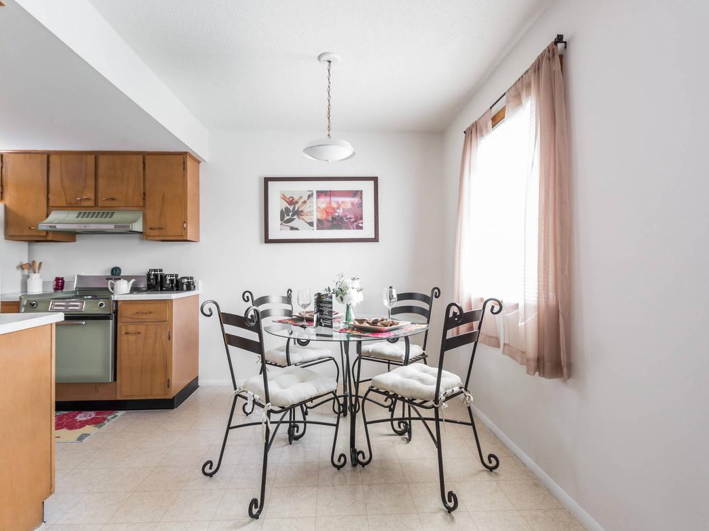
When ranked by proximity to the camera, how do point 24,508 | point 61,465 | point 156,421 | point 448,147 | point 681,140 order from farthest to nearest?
1. point 448,147
2. point 156,421
3. point 61,465
4. point 24,508
5. point 681,140

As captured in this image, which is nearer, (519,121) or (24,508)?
(24,508)

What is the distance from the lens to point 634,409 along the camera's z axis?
154cm

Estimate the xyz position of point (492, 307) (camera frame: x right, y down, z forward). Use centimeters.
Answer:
(81, 25, 225)

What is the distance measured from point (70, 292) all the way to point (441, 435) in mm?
3454

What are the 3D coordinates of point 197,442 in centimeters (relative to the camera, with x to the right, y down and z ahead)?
(-111, 126, 269)

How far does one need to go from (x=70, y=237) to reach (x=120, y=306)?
117 cm

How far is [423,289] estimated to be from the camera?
4166 millimetres

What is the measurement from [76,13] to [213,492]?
2.63 meters

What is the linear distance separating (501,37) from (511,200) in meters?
1.03

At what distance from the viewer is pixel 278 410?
207cm

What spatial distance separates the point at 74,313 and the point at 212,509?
2222mm

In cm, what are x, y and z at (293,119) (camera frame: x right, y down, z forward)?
(-60, -144, 376)

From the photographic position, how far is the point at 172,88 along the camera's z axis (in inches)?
121

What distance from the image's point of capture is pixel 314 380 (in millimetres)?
2236

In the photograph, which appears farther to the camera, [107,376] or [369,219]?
[369,219]

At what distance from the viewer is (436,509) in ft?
6.38

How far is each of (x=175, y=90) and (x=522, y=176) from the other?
277 cm

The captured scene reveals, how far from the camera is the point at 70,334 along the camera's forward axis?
315 centimetres

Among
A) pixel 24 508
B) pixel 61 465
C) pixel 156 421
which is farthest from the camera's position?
pixel 156 421

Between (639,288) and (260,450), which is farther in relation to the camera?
(260,450)

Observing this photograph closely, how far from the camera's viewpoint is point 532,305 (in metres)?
2.09

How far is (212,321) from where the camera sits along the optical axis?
4.01 metres
